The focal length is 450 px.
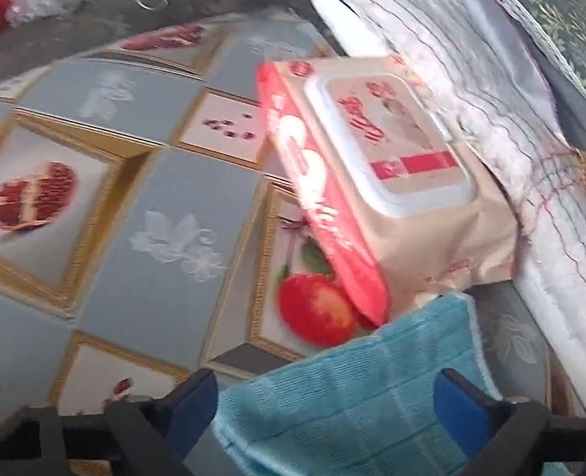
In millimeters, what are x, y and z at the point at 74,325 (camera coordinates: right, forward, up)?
(-118, 217, -44)

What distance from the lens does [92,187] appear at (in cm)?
26.6

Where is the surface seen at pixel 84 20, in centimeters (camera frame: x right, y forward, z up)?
(-62.8, 112.0, 65.7)

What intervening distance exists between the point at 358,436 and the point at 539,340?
15.3 cm

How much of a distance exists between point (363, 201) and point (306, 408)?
0.11 metres

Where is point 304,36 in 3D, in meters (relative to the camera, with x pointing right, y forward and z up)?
(0.008, 0.396, 0.191)

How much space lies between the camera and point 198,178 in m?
0.28

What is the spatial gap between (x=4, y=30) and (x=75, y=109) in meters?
1.19

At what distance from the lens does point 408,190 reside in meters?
0.24

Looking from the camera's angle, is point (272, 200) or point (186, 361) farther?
point (272, 200)

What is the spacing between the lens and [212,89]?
33.3 centimetres

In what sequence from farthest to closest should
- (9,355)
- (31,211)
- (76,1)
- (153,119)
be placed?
(76,1) → (153,119) → (31,211) → (9,355)

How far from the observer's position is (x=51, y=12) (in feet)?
3.61

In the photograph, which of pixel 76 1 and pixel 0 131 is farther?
pixel 76 1

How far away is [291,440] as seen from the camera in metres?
0.18

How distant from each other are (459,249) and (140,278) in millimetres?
180

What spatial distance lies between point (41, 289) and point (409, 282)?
0.671 feet

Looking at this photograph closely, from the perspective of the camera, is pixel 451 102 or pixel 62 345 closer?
pixel 62 345

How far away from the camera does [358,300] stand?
0.24 m

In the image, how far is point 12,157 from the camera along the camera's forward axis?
0.27m

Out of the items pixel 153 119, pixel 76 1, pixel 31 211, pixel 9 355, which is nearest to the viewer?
pixel 9 355

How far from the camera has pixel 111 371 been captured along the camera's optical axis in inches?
8.21

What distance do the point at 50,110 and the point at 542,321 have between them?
15.05 inches
